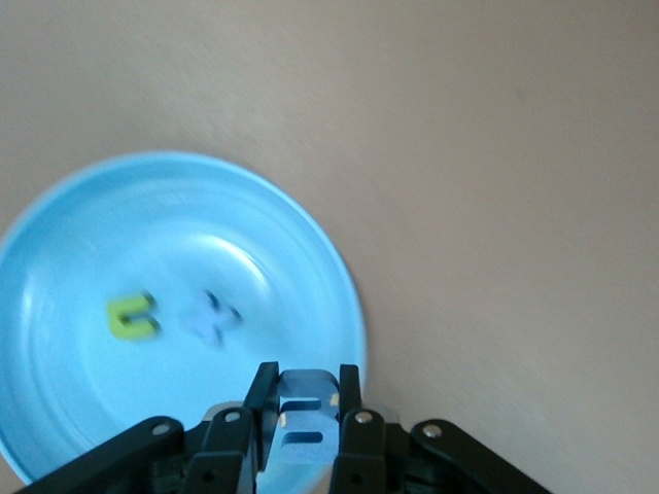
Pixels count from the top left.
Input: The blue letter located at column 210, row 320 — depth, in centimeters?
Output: about 21.8 centimeters
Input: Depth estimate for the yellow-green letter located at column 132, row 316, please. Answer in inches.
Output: about 8.6 inches
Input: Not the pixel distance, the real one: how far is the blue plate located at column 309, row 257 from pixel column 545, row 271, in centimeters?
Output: about 13.6 centimeters
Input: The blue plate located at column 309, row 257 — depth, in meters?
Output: about 0.212 meters
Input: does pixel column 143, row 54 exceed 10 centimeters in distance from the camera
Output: yes
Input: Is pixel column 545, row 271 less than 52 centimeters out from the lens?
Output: yes
